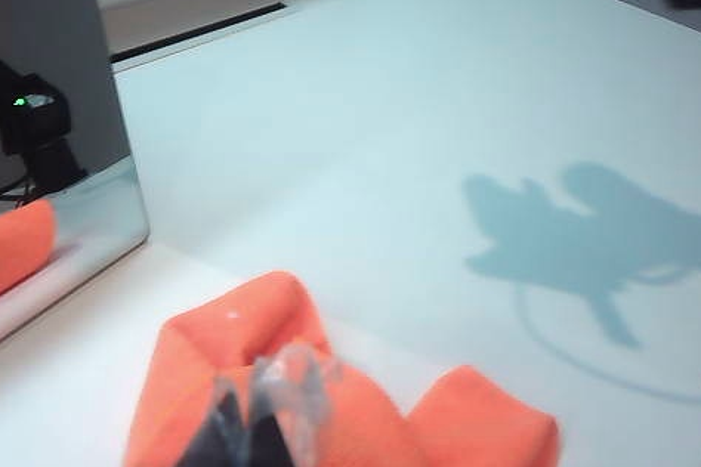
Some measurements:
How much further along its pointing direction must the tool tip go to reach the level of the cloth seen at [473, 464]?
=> approximately 158 mm
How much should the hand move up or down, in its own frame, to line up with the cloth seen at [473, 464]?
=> down by 223 mm
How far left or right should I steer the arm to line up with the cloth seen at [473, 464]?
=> right by 91 mm
